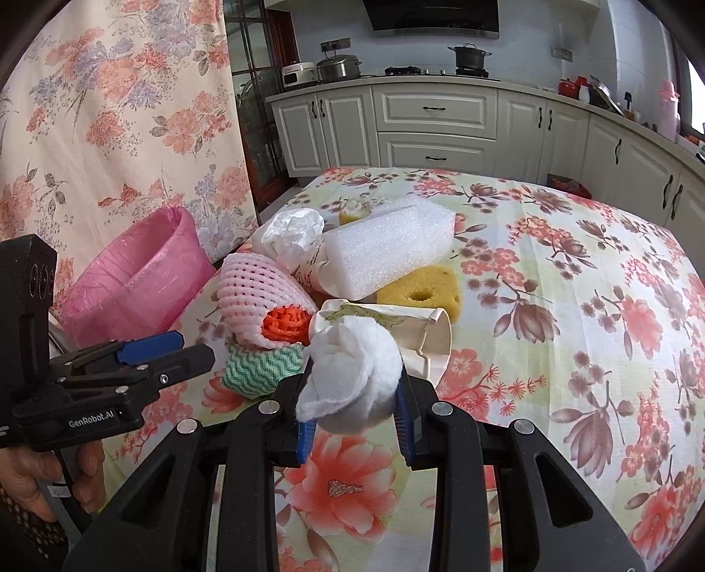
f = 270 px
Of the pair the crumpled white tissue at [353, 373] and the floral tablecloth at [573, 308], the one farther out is the floral tablecloth.
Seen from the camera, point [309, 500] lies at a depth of 136 mm.
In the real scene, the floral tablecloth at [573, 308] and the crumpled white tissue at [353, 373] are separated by 242 mm, point to point.
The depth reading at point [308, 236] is 215 mm.
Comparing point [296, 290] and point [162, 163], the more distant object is point [162, 163].
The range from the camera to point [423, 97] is 1224 mm.
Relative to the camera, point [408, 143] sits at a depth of 1465 mm.
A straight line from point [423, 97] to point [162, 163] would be 1401 mm long.
